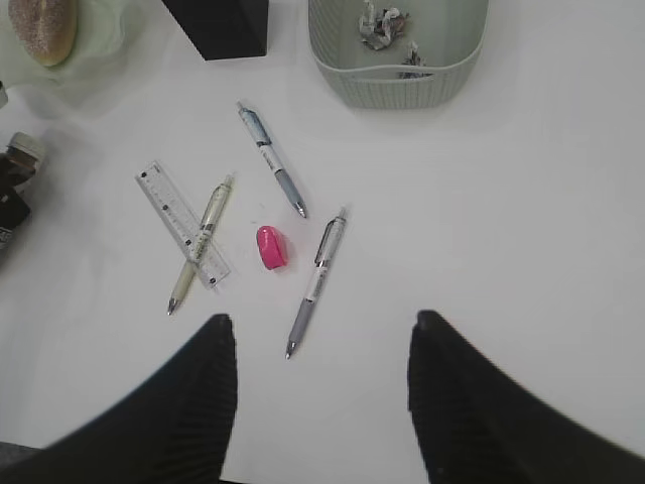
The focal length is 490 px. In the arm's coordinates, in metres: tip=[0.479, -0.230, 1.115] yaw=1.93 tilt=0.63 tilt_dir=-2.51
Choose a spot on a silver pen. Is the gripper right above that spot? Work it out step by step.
Silver pen: pixel (333, 236)
Spot straight below the gripper: (386, 313)
Gap right in the picture: about -0.049 m
Gap up in the picture: about 0.073 m
Picture right, in the arm's axes = (cos(yaw), sin(yaw)) = (cos(1.93), sin(1.93)) = (-0.352, 0.936)
Picture up, in the arm's axes = (-sin(yaw), cos(yaw)) = (-0.936, -0.352)
Move = gap right * picture right + gap up * picture up = -0.049 * (-0.352, 0.936) + 0.073 * (-0.936, -0.352) = (-0.051, -0.072) m
Goal = tip + move = (0.479, -0.230) + (-0.051, -0.072) = (0.428, -0.302) m
Distance to move = sqrt((-0.051)^2 + (-0.072)^2) = 0.088 m
Lined up (within 0.02 m)? 0.088 >= 0.02, so no
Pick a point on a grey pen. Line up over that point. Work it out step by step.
Grey pen: pixel (254, 125)
Spot straight below the gripper: (386, 313)
Gap right in the picture: about -0.131 m
Gap up in the picture: about 0.194 m
Picture right, in the arm's axes = (cos(yaw), sin(yaw)) = (cos(1.93), sin(1.93)) = (-0.352, 0.936)
Picture up, in the arm's axes = (-sin(yaw), cos(yaw)) = (-0.936, -0.352)
Move = gap right * picture right + gap up * picture up = -0.131 * (-0.352, 0.936) + 0.194 * (-0.936, -0.352) = (-0.135, -0.191) m
Goal = tip + move = (0.479, -0.230) + (-0.135, -0.191) = (0.344, -0.421) m
Distance to move = sqrt((-0.135)^2 + (-0.191)^2) = 0.234 m
Already lined up (within 0.02 m)? 0.234 >= 0.02, so no
